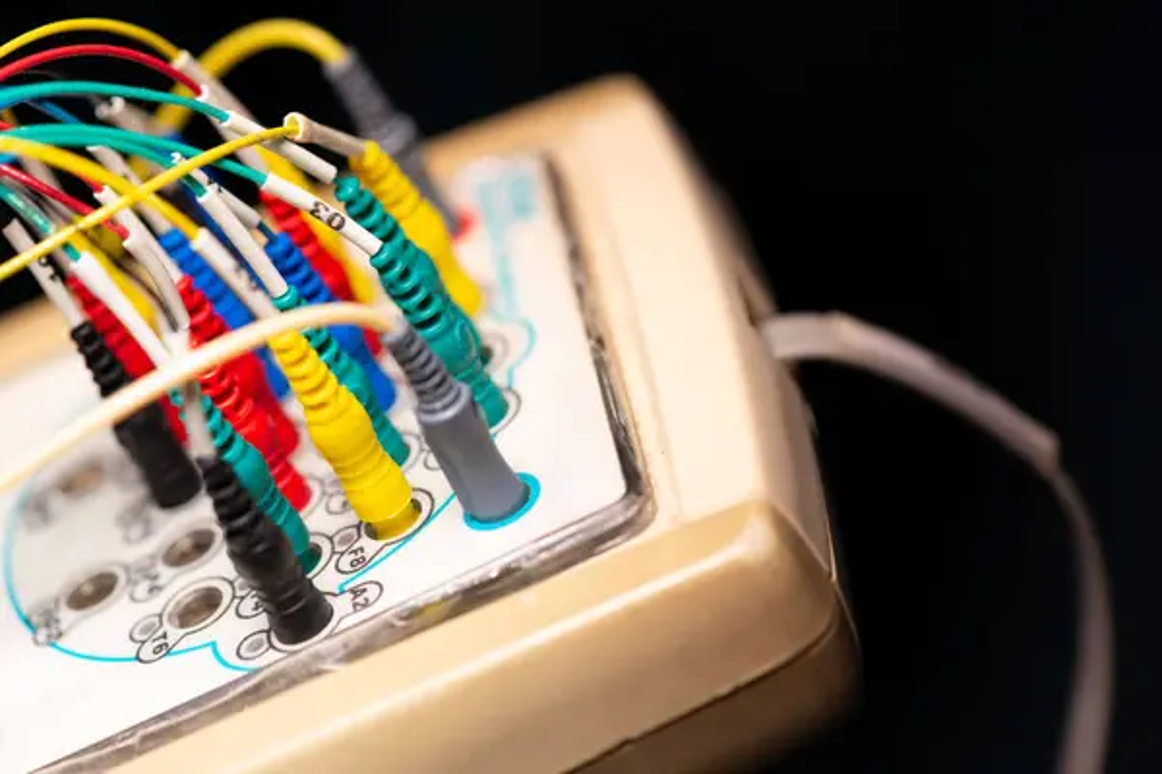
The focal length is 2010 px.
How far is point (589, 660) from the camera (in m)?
0.252
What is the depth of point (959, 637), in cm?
42.2
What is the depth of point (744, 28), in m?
0.389
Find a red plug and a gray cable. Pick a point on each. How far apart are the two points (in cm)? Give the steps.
Red plug: at (239, 364), depth ≈ 28.7 cm
Gray cable: at (456, 432), depth ≈ 26.2 cm
Offset in the image plane ≈ 3.4 cm
Depth offset = 28.7 - 26.2 = 2.5 cm
Straight-line distance = √(offset in the image plane² + depth offset²) = √(3.4² + 2.5²) = 4.2 cm
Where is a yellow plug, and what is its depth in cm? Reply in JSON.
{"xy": [347, 440], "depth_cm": 26.8}
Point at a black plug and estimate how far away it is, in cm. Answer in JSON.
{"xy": [142, 428], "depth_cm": 29.4}
